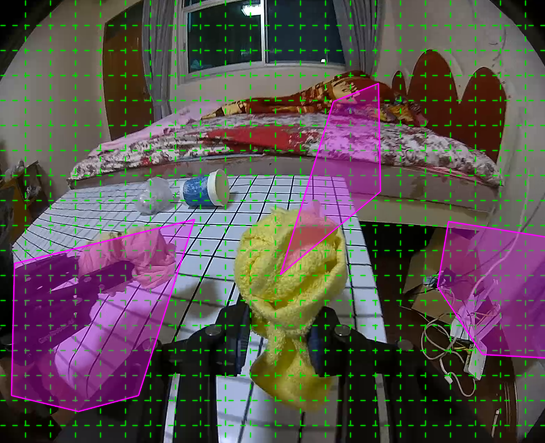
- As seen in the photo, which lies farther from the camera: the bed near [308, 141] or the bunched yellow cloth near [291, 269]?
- the bed
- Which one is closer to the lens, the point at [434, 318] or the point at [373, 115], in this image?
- the point at [434, 318]
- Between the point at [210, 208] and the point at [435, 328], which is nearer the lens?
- the point at [210, 208]
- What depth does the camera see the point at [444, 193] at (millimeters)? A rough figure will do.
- 520 millimeters
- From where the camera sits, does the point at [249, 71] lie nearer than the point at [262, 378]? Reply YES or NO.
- NO
